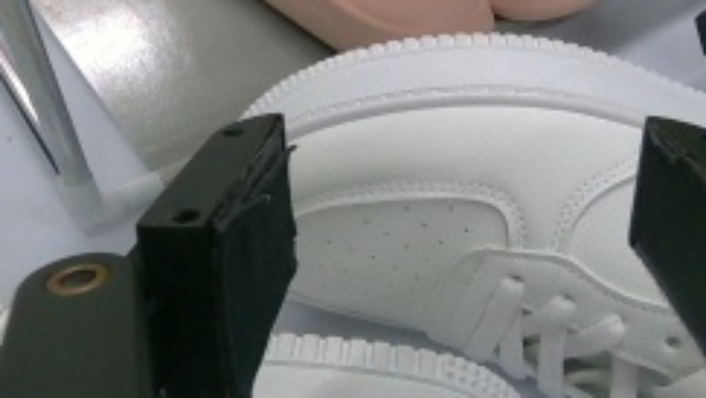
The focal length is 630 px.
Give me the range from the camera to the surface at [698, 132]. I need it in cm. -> 9.9 centimetres.
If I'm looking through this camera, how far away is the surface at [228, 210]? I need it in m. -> 0.082 metres.
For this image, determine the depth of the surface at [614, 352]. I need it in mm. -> 178 millimetres.
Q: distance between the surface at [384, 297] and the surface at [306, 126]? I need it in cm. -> 6.0 centimetres.
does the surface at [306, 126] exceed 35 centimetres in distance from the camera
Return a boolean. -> False
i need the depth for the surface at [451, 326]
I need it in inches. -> 7.9 inches.
